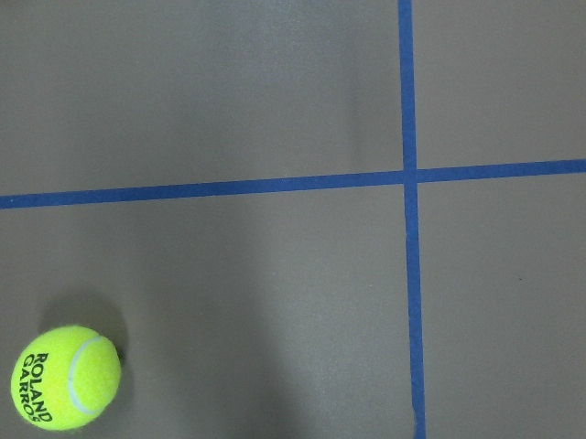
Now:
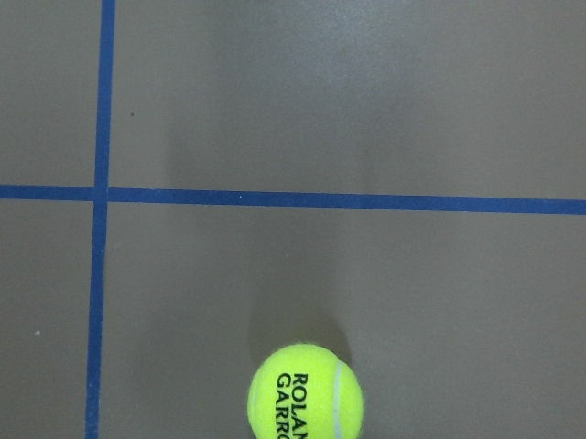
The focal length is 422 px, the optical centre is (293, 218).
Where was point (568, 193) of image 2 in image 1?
[300, 171]
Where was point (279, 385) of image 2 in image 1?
[24, 364]
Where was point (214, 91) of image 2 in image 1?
out of view
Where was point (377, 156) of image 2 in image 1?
[129, 153]
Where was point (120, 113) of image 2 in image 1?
out of view
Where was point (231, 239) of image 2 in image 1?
[9, 239]
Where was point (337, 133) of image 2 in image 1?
[90, 135]
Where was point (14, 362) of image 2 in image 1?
out of view
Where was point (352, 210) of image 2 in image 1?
[112, 204]
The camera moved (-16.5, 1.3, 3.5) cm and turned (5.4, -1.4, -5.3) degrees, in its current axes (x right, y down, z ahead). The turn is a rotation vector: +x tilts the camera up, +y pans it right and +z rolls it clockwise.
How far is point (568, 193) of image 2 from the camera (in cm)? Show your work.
Same point in image 1: (300, 171)
Lens distortion: small
With the camera's turn undone = (300, 171) rotated by (-5.4, 1.4, 5.3) degrees = (313, 212)
Parallax in x = 313 − 568 = -255 px
Pixels from centre = 313 − 293 = 20 px
Depth = (focal length × move right − pixels from centre × move ahead) / parallax = (422 × (-16.5) − 20 × 3.5) / (-255) = (-6963 − 70) / (-255) = -7033 / (-255) = 27.6 cm
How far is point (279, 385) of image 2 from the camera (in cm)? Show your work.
Same point in image 1: (24, 364)
Lens distortion: small
With the camera's turn undone = (24, 364) rotated by (-5.4, 1.4, 5.3) degrees = (15, 381)
Parallax in x = 15 − 279 = -264 px
Pixels from centre = 15 − 293 = -278 px
Depth = (focal length × move right − pixels from centre × move ahead) / parallax = (422 × (-16.5) − (-278) × 3.5) / (-264) = (-6963 − (-973)) / (-264) = -5990 / (-264) = 22.7 cm
